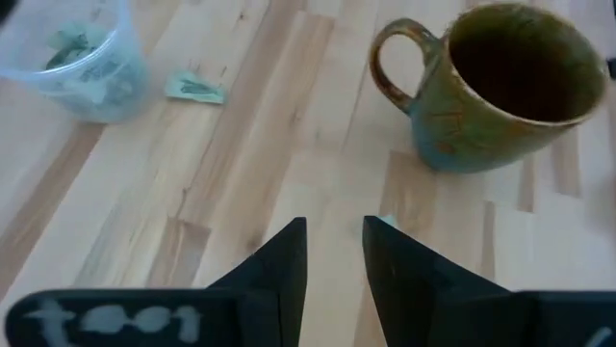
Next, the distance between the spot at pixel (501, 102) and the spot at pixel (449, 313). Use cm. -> I get 25.0cm.
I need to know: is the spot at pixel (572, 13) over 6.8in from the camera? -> yes
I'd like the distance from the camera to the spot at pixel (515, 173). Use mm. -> The camera is 283mm from the spot at pixel (515, 173).
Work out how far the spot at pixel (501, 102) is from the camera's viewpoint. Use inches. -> Somewhere near 9.8in.
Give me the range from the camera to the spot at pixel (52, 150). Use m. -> Somewhere near 0.272m.
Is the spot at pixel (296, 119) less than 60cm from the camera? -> yes
